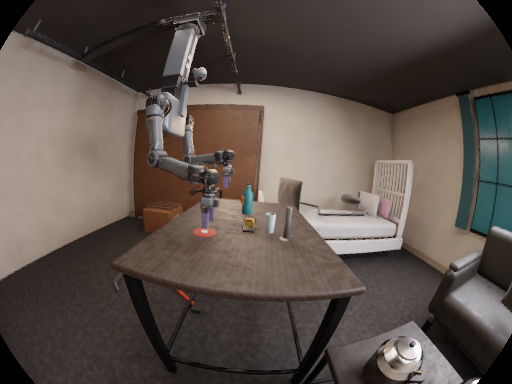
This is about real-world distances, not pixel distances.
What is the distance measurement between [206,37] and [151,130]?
1514 mm

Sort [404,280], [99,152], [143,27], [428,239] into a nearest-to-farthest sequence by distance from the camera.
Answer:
[143,27] → [404,280] → [428,239] → [99,152]

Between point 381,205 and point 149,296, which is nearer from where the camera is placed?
point 149,296

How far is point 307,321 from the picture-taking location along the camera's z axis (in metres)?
1.086

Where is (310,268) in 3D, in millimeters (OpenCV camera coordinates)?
(180, 253, 526)

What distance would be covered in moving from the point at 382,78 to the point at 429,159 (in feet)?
4.974

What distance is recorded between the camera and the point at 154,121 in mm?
801

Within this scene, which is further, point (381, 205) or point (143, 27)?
point (381, 205)

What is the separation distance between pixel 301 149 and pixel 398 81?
1994 mm

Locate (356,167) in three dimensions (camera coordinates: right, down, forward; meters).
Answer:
(1.875, -0.457, 2.904)

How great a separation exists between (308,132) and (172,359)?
3240mm

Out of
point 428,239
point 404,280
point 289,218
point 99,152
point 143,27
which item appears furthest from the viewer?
point 99,152

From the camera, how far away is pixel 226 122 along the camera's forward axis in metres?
2.706

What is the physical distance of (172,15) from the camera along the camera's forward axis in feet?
3.060

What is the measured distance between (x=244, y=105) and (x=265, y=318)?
2864 millimetres

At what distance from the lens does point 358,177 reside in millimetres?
2931

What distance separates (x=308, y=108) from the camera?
276.1cm

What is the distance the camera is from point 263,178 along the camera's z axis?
2.948 metres

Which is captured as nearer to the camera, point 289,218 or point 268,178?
point 289,218

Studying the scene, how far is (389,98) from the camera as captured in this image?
7.013 feet

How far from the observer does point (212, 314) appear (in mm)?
1118

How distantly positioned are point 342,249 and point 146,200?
10.948 ft

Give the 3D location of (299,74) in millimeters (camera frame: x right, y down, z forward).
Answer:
(651, -1760, 2180)
